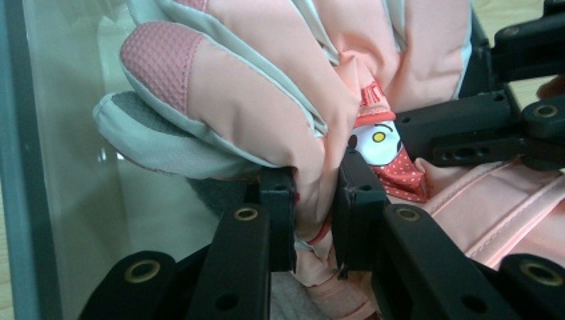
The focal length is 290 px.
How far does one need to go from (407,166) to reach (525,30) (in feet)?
0.247

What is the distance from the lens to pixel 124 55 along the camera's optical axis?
6.9cm

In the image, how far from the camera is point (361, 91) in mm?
83

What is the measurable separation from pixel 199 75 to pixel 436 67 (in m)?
0.067

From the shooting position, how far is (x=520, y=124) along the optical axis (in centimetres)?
8.6

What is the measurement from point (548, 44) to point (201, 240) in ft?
0.575

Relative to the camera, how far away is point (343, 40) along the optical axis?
76 millimetres

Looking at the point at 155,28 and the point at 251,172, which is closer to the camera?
the point at 155,28

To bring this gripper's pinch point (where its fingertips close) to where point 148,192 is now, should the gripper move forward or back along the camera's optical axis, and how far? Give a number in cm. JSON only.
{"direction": "forward", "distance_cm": 4.3}

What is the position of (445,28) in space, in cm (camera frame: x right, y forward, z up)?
(4.5, 8.0, 3.7)

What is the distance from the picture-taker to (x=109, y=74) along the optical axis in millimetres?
169

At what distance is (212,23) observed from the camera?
68mm

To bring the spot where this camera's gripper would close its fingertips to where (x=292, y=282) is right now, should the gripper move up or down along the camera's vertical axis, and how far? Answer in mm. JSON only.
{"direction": "down", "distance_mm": 39}

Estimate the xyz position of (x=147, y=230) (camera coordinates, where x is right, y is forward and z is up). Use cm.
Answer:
(-7.1, 15.2, -3.7)

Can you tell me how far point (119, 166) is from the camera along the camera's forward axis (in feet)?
0.512

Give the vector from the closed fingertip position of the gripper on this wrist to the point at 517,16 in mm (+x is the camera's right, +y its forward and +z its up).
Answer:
(250, 204, 166)

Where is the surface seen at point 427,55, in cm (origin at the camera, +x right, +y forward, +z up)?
(4.1, 8.2, 3.0)

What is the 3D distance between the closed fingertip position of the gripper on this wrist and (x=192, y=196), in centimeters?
7.9

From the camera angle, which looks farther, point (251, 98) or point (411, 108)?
point (411, 108)

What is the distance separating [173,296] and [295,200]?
0.040 metres

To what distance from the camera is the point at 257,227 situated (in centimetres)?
6.5

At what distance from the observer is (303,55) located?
0.236 feet

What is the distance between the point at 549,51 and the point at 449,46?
0.196 feet

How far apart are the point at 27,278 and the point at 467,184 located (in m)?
0.119
